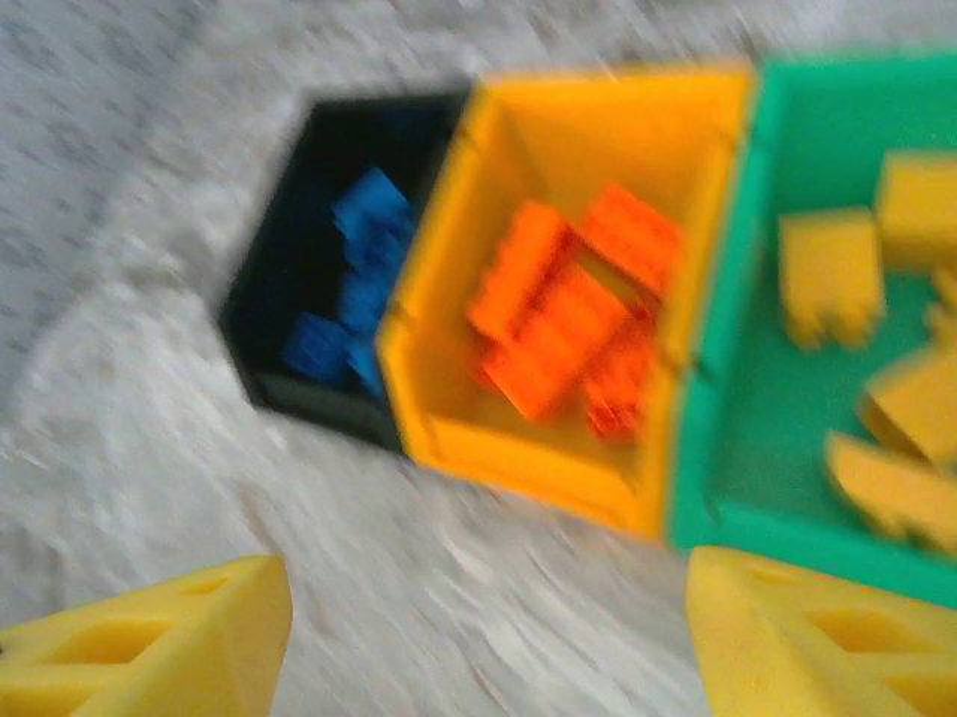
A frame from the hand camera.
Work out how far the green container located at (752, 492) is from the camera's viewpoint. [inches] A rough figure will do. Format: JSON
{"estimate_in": 9}
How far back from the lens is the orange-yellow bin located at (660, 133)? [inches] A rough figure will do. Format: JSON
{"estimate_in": 10}
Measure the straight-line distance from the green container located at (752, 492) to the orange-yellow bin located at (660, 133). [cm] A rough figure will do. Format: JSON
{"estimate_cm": 16}
